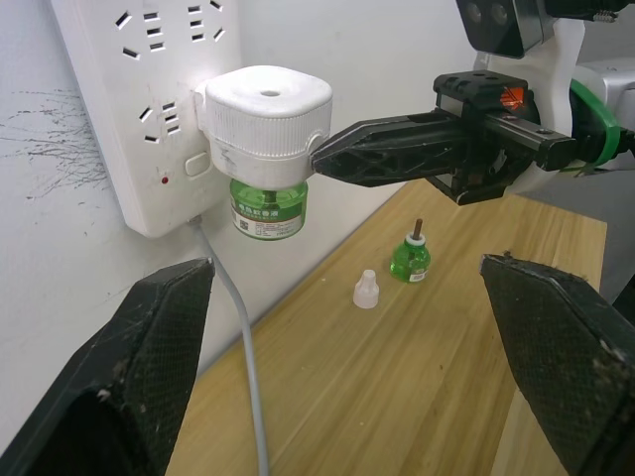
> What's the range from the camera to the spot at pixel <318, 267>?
roughly 0.469 meters
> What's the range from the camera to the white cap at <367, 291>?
roughly 0.407 meters
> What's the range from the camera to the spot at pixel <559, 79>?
roughly 0.178 meters
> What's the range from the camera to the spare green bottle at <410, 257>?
roughly 0.437 meters
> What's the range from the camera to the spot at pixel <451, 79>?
roughly 0.195 meters
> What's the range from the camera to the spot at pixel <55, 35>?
roughly 0.174 meters
